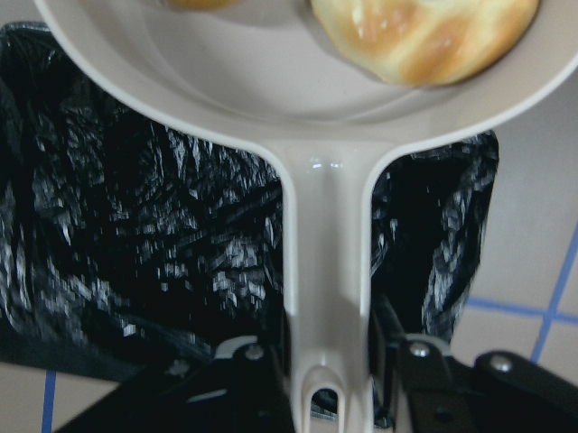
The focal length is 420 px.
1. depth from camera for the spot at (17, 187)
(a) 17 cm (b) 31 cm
b
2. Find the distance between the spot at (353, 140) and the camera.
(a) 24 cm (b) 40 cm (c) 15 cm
c
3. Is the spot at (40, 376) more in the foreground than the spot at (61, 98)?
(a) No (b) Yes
a
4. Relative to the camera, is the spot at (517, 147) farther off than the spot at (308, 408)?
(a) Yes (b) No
a
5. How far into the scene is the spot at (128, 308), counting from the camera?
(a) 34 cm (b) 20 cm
a
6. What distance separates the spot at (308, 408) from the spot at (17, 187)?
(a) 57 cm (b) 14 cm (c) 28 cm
c
